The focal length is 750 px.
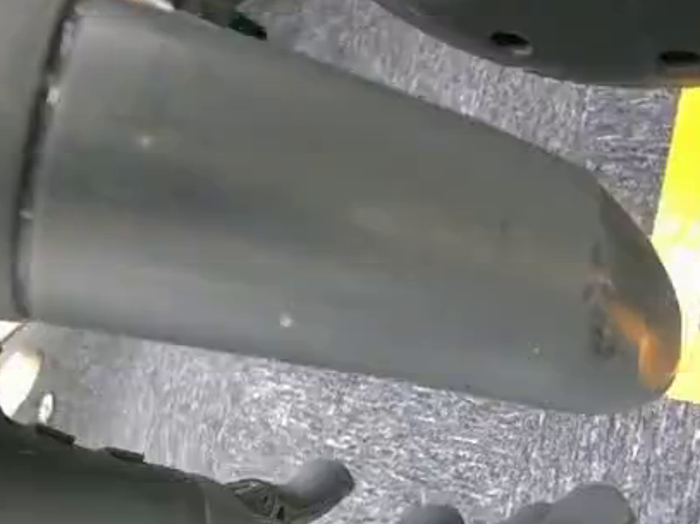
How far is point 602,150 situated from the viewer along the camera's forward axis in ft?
2.506

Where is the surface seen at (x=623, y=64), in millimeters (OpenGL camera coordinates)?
(55, 39, -146)

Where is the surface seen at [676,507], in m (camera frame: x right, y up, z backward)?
(0.280, -0.210, -0.597)

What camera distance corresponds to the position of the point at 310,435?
990 mm

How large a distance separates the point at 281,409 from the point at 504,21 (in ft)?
3.126

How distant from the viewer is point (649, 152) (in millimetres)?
721

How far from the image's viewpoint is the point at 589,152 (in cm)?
77.6

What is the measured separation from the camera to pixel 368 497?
2.870 feet

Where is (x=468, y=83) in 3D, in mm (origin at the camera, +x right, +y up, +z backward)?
(152, 225, -951)

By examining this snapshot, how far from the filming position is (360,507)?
87.9cm

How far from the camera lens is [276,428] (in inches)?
41.27

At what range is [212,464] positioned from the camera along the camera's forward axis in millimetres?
1129

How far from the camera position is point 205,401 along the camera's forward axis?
1.199m
